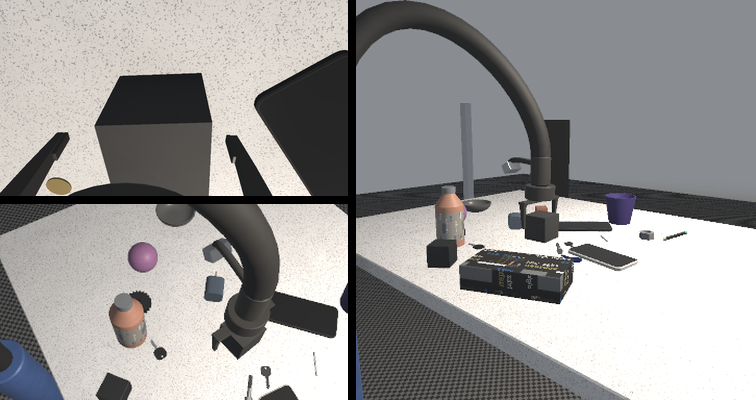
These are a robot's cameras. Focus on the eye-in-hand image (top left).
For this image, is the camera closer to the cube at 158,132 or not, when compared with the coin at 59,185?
yes
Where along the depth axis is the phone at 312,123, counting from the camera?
7.0 in
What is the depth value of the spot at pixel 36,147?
8.1 in
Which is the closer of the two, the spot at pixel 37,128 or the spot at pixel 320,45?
the spot at pixel 320,45
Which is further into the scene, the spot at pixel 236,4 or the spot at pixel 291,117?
the spot at pixel 291,117
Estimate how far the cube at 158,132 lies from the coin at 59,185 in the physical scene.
6.7 in
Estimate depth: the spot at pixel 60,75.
6.7 in
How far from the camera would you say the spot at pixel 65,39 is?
6.1 in
